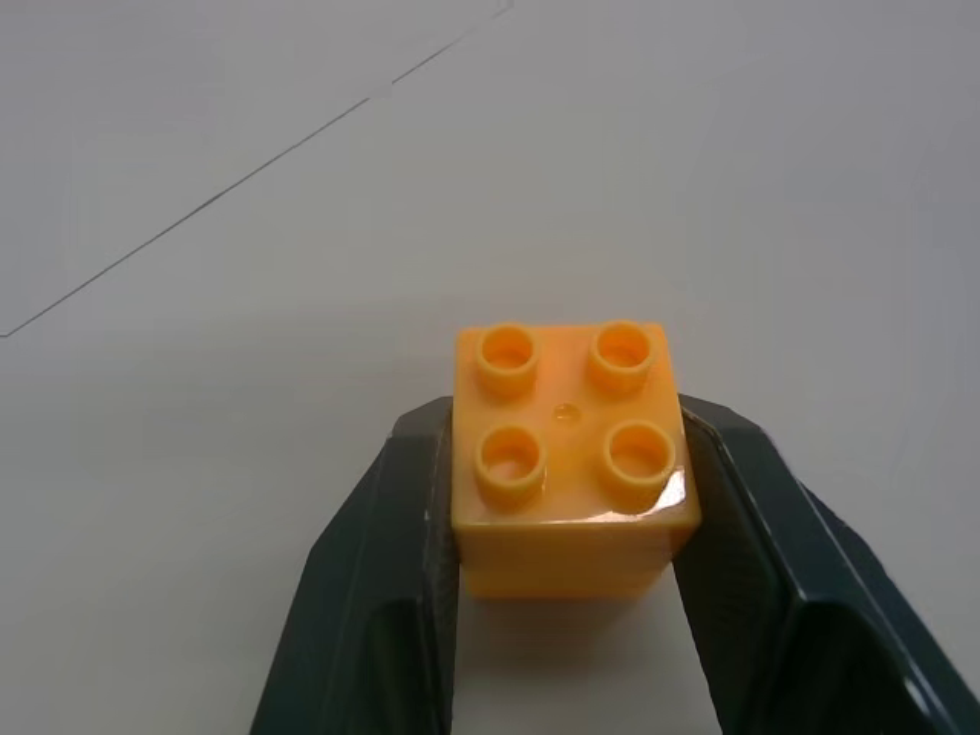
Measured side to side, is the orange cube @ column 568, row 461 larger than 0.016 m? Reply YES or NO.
YES.
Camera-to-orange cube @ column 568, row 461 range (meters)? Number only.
0.078
